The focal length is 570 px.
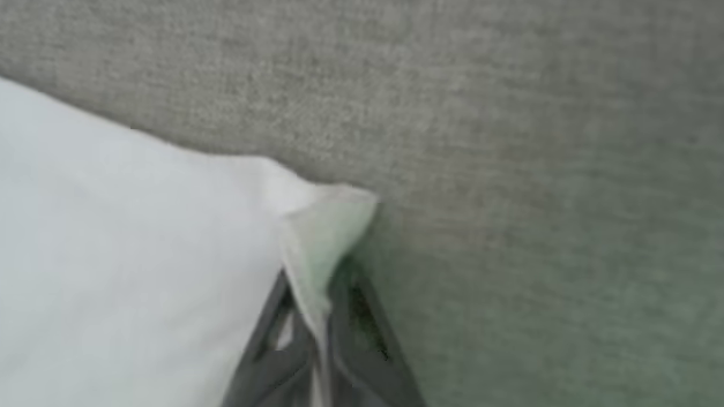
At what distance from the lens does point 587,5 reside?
86mm

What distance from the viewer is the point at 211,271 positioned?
95mm

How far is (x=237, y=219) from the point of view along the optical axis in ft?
0.31

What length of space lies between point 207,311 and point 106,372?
0.077ft

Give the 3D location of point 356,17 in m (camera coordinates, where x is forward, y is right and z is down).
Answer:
(0.091, -0.001, -0.029)

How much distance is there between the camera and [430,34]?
0.09 metres

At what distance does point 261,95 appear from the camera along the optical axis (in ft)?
0.30

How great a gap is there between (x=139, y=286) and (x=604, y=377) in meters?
0.08

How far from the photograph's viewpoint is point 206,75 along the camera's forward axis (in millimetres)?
94

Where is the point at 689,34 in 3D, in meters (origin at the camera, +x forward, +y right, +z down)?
(0.083, 0.045, -0.024)

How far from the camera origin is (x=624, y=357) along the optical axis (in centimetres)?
8.5

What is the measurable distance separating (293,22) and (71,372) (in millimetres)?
74

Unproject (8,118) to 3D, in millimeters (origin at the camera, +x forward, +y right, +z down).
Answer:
(100, -65, -16)

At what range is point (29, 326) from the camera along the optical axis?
10.0cm

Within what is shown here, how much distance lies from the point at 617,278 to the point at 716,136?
2.4 cm

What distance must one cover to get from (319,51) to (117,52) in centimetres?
3.6

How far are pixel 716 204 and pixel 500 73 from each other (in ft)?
0.12

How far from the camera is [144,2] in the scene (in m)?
0.10
